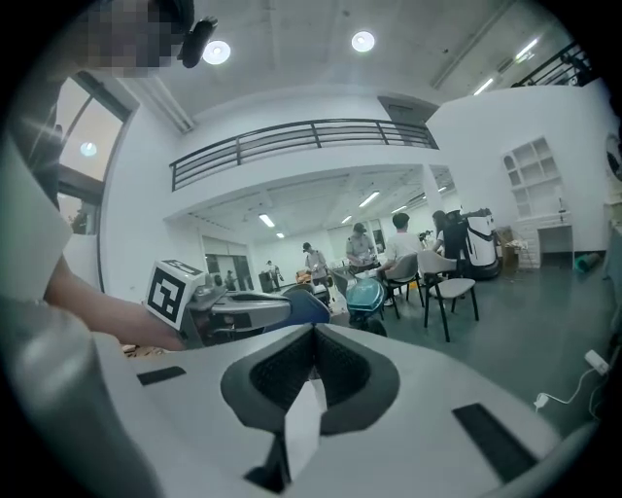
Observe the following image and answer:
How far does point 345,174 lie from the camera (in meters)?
3.137

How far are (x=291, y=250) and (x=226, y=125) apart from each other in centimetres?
477.4

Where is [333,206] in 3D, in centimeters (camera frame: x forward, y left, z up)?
(496.4, -69.1, 148.5)

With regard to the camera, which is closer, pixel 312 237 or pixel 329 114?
pixel 329 114

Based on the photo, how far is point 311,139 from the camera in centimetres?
261.7

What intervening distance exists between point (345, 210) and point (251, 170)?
3.864 metres

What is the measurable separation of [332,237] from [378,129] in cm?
431.5

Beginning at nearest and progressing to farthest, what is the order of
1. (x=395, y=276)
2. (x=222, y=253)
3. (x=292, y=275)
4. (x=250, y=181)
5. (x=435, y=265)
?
1. (x=435, y=265)
2. (x=395, y=276)
3. (x=250, y=181)
4. (x=222, y=253)
5. (x=292, y=275)

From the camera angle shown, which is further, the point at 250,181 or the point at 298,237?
the point at 298,237

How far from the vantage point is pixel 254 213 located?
13.366 ft

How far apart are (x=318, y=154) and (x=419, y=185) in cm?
451.4

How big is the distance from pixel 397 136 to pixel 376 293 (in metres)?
4.453

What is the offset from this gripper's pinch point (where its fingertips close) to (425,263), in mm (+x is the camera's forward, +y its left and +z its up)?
(1267, -1217, -96)

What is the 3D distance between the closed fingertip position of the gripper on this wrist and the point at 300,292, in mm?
1002

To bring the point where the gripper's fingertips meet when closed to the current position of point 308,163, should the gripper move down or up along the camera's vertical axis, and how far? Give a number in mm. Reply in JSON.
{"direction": "up", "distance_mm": 1582}

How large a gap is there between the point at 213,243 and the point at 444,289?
5.463m

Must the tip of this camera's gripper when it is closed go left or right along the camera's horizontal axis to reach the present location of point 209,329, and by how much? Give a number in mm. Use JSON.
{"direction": "left", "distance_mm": 113}

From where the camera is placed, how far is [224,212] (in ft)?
11.335

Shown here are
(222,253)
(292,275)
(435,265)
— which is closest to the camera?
(435,265)

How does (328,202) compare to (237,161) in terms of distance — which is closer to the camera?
(237,161)

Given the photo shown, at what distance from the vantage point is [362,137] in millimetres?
2758

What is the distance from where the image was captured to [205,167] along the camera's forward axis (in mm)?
2420

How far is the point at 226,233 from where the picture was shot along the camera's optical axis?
190.46 inches

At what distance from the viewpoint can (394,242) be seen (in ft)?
5.831

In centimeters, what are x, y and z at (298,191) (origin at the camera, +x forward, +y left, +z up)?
(348.3, 37.4, 144.4)

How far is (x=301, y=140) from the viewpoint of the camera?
259.8 centimetres

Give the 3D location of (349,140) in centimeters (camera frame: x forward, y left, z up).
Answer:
(272.4, -77.0, 236.9)
